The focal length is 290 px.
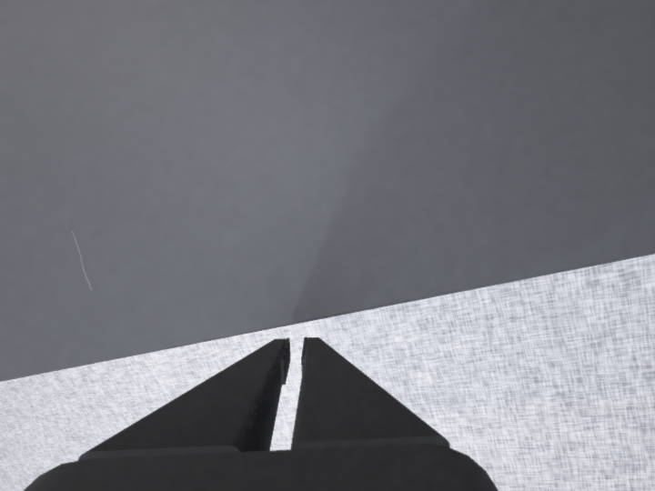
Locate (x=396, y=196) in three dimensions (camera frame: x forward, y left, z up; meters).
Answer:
(0.105, -0.025, 0.018)

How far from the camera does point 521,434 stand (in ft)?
2.685

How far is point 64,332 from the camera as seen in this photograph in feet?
0.551

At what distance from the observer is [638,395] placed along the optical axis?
2.361ft

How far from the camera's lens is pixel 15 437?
1492mm

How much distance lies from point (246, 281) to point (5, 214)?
0.144 meters

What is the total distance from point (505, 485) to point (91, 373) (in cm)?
158.2

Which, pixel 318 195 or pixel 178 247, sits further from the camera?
pixel 178 247

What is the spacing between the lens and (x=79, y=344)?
0.167m

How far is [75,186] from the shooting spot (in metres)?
0.139

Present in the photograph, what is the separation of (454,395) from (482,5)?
3.163ft

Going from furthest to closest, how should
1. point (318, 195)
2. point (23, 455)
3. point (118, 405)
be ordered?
point (23, 455)
point (118, 405)
point (318, 195)

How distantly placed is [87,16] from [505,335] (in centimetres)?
92.0

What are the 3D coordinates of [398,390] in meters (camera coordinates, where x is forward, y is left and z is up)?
(0.879, -0.218, -0.443)

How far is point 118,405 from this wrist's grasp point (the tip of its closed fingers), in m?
1.543

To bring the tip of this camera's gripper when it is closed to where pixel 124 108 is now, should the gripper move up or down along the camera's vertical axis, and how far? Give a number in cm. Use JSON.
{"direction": "up", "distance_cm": 10.2}

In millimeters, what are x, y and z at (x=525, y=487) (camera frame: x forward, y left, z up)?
(857, -589, -721)

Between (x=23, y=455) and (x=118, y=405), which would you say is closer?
(x=118, y=405)

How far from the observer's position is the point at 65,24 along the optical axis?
0.392 ft

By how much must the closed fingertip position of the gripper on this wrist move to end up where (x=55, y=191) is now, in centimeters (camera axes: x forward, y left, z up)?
(1.9, 12.2, 7.1)

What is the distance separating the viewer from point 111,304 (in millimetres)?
153

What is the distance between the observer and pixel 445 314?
0.786m

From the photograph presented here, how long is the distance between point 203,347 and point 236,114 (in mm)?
1086

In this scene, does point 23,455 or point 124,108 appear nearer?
point 124,108

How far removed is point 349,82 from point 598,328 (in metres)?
0.928

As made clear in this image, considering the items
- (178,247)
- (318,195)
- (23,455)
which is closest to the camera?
(318,195)
